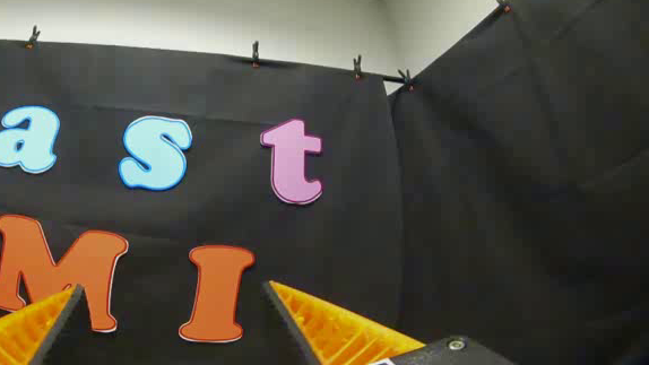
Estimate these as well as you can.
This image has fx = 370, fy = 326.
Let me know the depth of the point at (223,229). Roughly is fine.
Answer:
793mm.
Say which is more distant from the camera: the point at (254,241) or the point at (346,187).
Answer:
The point at (346,187).
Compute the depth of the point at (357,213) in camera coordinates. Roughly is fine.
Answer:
950mm.
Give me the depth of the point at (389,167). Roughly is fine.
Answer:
1032mm.
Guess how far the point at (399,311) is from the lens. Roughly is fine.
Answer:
946mm.
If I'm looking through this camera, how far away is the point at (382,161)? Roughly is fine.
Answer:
1029mm.
